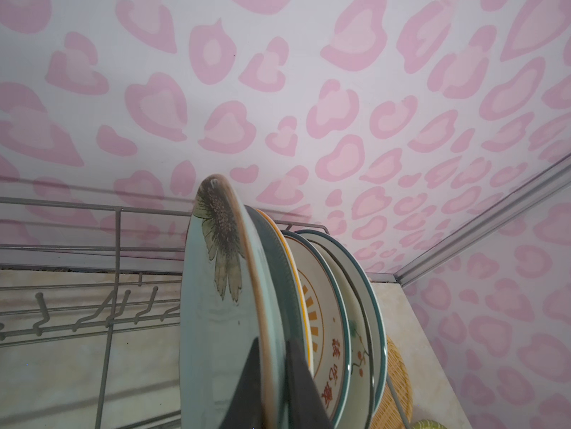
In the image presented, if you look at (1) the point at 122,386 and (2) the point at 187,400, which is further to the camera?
(1) the point at 122,386

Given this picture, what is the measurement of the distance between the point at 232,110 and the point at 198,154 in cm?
6.4

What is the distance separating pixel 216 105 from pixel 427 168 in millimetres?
330

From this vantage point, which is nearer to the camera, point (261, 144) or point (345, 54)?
point (345, 54)

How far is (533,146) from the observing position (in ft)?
1.328

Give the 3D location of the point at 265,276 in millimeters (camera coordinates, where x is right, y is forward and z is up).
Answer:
(-7, 80, -19)

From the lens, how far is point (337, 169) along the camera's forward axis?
348 mm

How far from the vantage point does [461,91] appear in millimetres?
301

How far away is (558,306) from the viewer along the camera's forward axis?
0.447 metres

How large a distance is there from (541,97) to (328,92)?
303 millimetres

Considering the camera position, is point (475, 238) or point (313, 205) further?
point (475, 238)

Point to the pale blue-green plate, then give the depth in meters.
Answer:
(223,297), 0.170 meters

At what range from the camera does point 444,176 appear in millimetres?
412

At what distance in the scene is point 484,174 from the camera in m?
0.431

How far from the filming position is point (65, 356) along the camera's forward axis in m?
0.257

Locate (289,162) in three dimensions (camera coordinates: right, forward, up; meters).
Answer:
(0.004, 0.318, 0.064)

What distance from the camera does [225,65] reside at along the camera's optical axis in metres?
0.220

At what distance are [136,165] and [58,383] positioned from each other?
233mm
